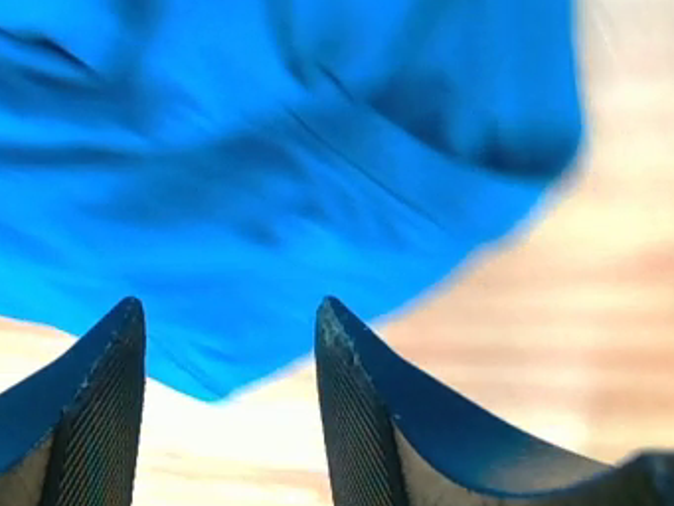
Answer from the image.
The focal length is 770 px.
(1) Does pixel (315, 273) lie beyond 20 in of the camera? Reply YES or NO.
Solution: NO
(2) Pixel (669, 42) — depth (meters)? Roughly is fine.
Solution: 0.19 m
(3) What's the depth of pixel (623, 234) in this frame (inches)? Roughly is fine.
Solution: 9 in
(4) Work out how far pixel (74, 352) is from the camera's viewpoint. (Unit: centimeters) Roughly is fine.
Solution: 11 cm
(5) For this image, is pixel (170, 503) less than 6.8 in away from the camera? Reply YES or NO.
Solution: NO
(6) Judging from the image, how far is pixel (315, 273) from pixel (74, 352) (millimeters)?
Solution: 129 mm
